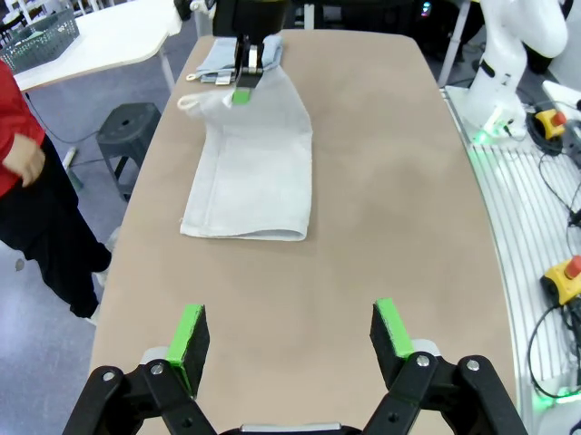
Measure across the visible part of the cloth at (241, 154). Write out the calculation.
Actual size ~ 19.0 cm
Endpoints: (201, 155), (311, 153)
Apparent size = sqrt((311 - 201)**2 + (155 - 153)**2) = 110 px
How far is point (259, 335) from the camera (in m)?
0.40
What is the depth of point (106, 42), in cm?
86.9
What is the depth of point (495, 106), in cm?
68.9
